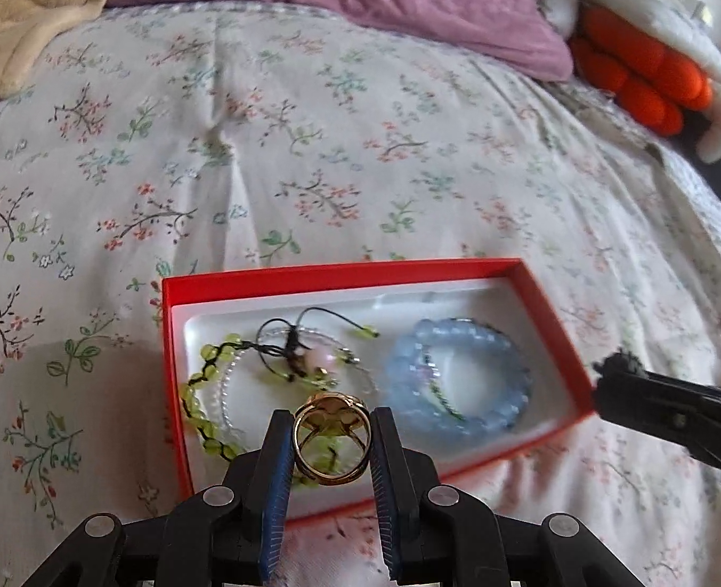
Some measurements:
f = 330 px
Operator: Please tell me the depth of the red jewelry box @ <175, 360> as seen from the camera. (in inches)
Robot: 4.8 in
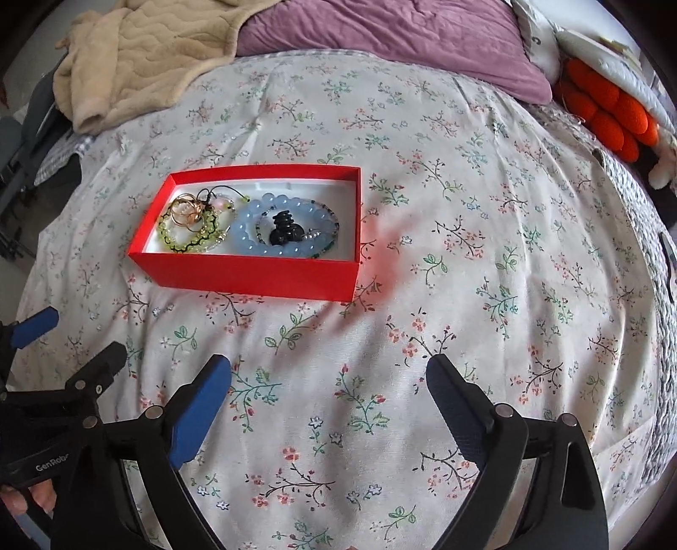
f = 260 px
Operator: Please tell me the depth of the spot at pixel <375, 111> as seen from the camera. (in inches)
Robot: 12.0 in
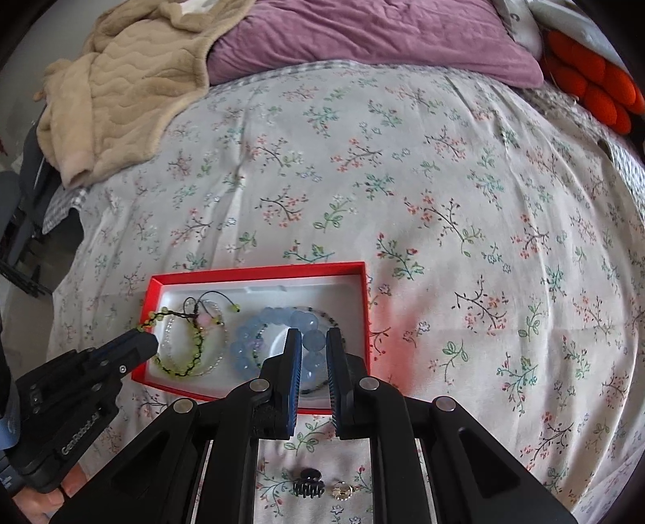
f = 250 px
Operator: Please tell me the depth of the red box @ <151, 299> as seen from the camera. (in inches)
Robot: 7.0 in
